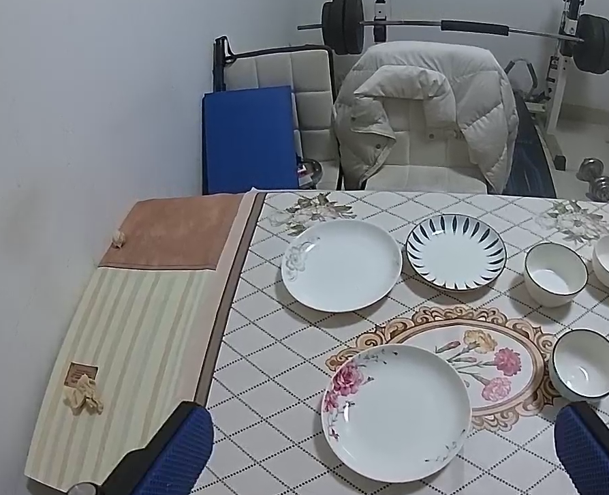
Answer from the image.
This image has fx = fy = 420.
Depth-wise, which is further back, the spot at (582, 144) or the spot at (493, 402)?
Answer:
The spot at (582, 144).
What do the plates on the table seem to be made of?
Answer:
They seem to be made of glazed ceramic or porcelain.
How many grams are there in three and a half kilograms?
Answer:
There are 3,500 grams in three and a half kilograms.
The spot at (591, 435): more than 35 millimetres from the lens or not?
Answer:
Yep.
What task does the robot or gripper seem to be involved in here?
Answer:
It seems to be handling or arranging dishes on a table.
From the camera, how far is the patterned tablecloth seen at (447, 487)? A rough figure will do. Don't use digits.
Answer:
Four hundred forty-two millimetres.
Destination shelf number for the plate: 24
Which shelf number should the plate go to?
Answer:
The plate should go to shelf number 24.
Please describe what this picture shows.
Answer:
Plates and bowls sit on a table with a patterned, flowery cloth, with chairs, a pale puffy jacket, a blue panel and a barbell in the background.
